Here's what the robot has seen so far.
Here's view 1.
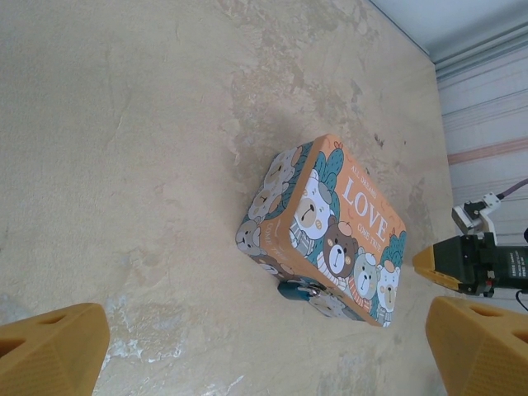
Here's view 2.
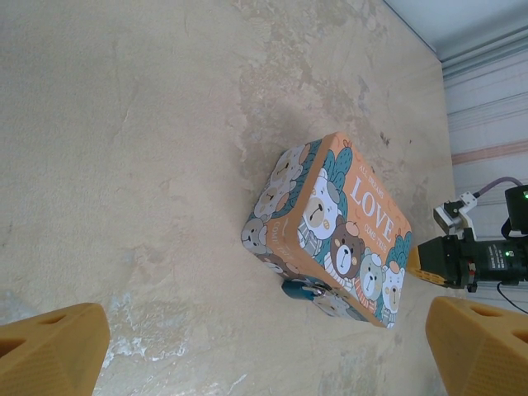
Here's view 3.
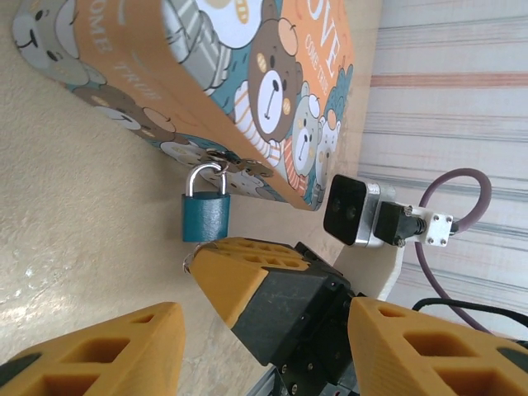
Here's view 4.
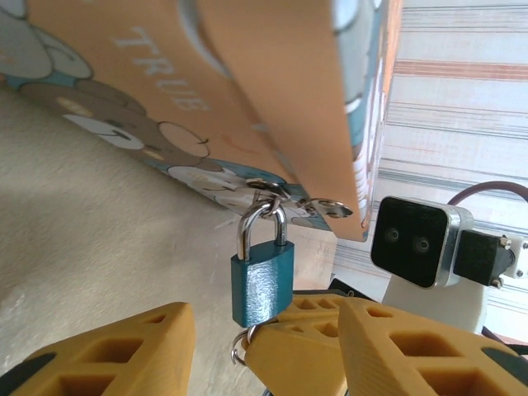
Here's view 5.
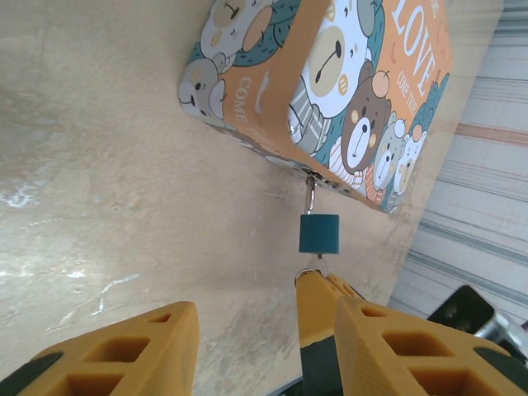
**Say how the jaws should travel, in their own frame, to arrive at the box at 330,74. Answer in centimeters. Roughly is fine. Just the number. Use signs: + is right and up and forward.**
3, 6, 7

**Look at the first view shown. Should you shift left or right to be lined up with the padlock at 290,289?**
right

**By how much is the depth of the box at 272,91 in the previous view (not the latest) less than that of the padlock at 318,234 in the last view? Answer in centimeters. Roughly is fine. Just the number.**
14

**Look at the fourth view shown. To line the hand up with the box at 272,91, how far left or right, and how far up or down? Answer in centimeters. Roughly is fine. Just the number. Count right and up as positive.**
0, 6

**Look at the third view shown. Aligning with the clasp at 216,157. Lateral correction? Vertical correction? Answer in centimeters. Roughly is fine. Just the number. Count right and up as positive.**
-2, 2

